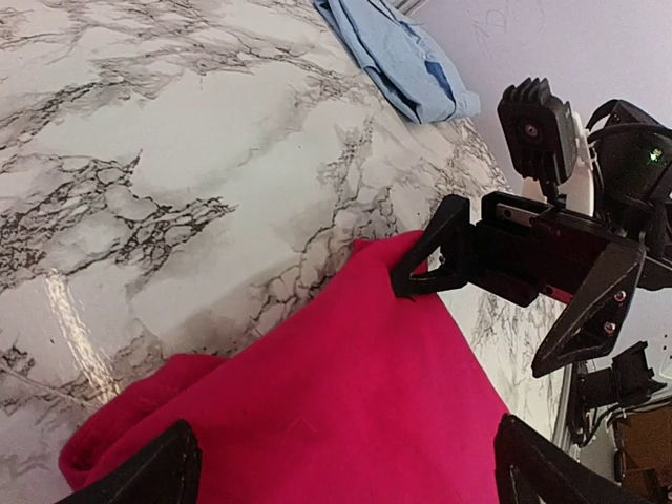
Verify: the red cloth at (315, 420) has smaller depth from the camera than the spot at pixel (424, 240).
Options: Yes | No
Yes

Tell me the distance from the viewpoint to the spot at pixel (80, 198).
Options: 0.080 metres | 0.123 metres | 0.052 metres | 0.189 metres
0.123 metres

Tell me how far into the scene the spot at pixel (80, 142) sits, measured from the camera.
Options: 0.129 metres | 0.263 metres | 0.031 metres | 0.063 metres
0.129 metres

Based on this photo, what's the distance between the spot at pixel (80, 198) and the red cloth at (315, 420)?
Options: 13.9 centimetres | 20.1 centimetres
13.9 centimetres

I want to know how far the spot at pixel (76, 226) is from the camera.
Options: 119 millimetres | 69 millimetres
119 millimetres

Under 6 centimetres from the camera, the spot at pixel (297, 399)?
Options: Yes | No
No

